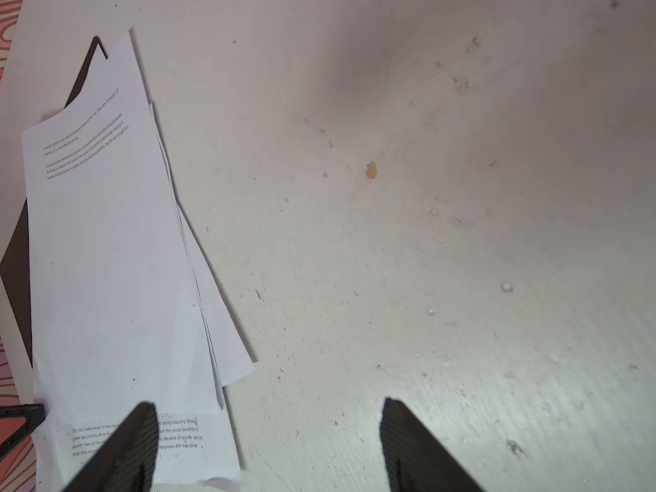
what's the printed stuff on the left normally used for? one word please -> reading
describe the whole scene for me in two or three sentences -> a pale, scuffed surface with small stains and specks fills most of the view. on the left there are a few overlapping white sheets, some with printed text, lying over something flat and dark, with a bit of colorful wavy pattern at the far left edge. two dark gripper fingers poke in from the bottom.
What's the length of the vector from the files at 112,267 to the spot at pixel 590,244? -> 361 millimeters
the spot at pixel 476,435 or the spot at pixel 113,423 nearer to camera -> The spot at pixel 476,435
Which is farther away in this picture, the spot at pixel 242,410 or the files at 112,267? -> The files at 112,267
